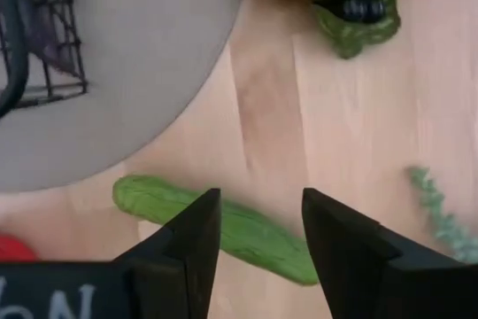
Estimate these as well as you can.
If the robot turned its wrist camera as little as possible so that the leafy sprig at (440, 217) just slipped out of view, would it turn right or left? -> left
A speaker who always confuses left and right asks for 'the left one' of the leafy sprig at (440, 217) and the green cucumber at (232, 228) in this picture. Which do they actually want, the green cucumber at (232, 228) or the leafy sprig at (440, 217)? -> the leafy sprig
